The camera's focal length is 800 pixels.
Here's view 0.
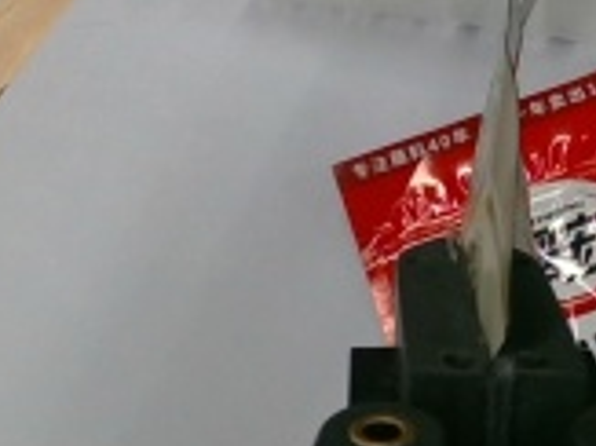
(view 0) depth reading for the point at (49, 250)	41 cm
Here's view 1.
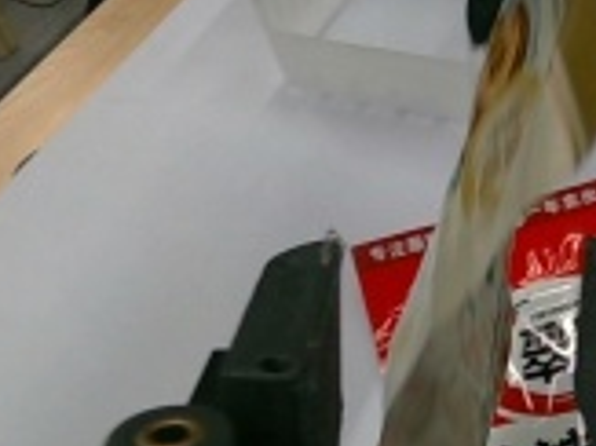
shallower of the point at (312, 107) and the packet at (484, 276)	the packet at (484, 276)
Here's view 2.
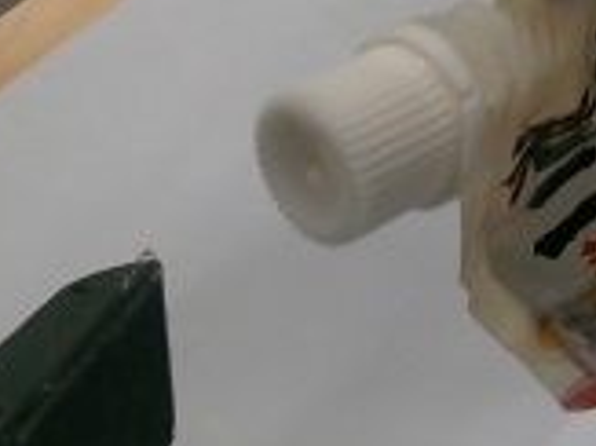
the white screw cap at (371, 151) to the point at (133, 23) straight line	37 cm
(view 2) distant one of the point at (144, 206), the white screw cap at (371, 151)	the point at (144, 206)
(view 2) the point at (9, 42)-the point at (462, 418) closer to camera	the point at (462, 418)
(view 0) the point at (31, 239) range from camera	42 cm
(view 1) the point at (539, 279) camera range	35 cm
